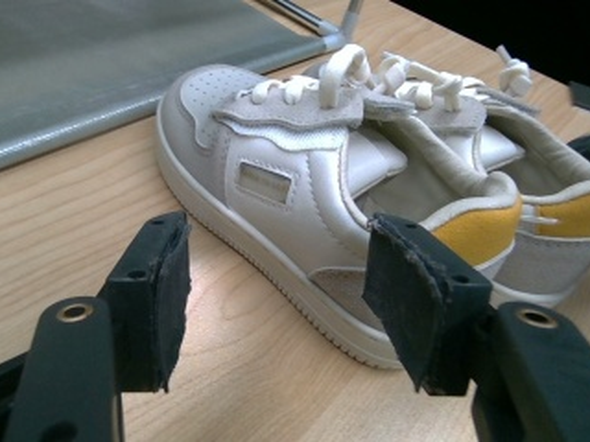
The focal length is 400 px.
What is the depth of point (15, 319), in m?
0.13
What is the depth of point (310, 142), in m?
0.14
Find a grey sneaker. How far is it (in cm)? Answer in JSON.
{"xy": [301, 153], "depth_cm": 13.5}
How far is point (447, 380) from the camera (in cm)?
7.1
